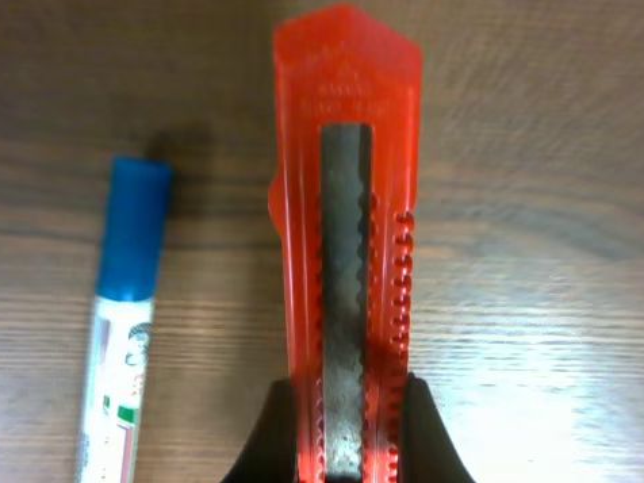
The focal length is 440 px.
Can you tell how far the orange cutter at [344, 200] is from the camera? 7.3 cm.
What distance separates the orange cutter at [344, 200] from the spot at pixel [150, 452]? 12.5 cm.
Which sits further from the lens, the spot at pixel [150, 452] or the spot at pixel [563, 209]? The spot at pixel [150, 452].
Between the spot at pixel [479, 395] and the spot at pixel [318, 41], which is further from where the shot was taken? The spot at pixel [479, 395].
